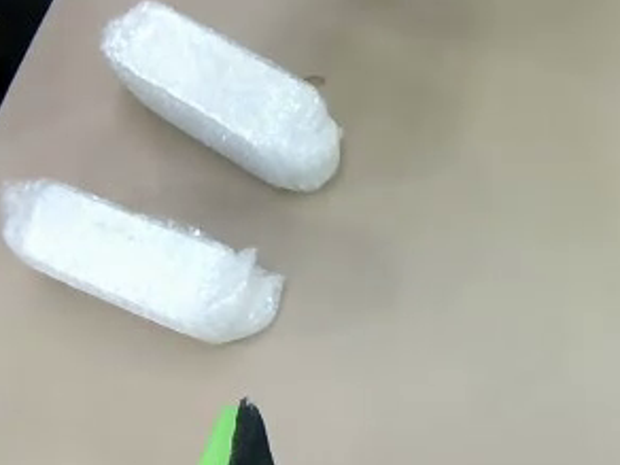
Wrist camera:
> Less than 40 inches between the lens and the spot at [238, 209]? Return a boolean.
true
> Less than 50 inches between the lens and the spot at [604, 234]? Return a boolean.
true
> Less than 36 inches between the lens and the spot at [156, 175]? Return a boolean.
true
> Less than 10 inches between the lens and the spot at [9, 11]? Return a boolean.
false
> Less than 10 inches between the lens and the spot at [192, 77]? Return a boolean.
false
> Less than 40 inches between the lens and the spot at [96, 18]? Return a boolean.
true
